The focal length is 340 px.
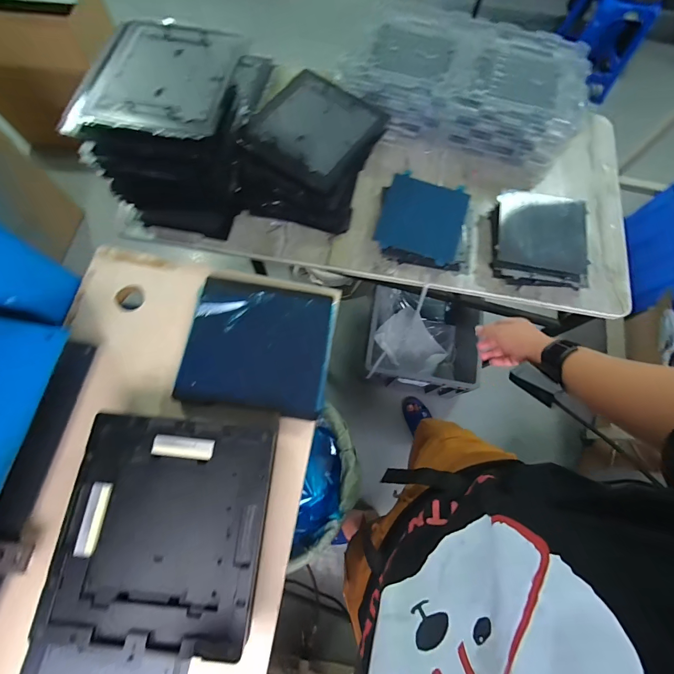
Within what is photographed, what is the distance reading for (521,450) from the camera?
1.559 metres

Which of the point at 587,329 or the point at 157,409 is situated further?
the point at 587,329

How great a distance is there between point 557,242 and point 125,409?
3.175 ft

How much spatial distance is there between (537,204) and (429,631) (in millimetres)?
854

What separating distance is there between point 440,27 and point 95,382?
3.596 feet

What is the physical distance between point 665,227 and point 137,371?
2.324m

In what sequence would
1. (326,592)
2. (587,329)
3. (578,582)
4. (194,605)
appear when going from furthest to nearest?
(587,329) → (326,592) → (194,605) → (578,582)

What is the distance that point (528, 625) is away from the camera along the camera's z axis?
204 mm

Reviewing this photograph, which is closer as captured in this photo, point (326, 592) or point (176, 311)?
point (176, 311)

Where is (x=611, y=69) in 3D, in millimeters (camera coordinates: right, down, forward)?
(1597, -1560, 1973)

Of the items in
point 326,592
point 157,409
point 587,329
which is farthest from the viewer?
point 587,329

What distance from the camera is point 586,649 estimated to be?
0.173 m

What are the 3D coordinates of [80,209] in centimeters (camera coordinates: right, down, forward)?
(-133.9, -66.6, 176.6)

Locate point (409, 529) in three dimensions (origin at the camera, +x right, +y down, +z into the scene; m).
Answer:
(0.084, 0.223, 0.393)

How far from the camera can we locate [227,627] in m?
0.470

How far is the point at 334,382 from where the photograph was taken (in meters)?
1.474

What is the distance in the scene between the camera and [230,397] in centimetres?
61.8

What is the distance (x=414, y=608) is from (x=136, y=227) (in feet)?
3.070

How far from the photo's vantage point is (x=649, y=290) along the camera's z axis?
1742 mm

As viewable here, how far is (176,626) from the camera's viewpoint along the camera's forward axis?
1.558 ft

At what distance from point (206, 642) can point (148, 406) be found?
0.368m

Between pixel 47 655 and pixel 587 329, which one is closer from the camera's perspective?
pixel 47 655

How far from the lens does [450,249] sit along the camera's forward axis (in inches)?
31.55
